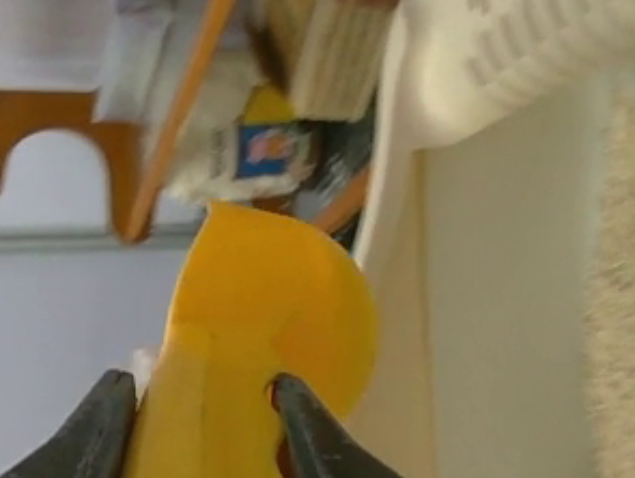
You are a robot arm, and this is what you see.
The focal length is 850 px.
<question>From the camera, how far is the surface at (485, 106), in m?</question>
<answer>0.329 m.</answer>
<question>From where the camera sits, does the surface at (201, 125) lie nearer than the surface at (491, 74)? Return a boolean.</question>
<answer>False</answer>
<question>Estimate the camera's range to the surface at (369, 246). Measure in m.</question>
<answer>0.346 m.</answer>
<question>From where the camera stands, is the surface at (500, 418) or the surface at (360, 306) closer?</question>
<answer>The surface at (360, 306).</answer>
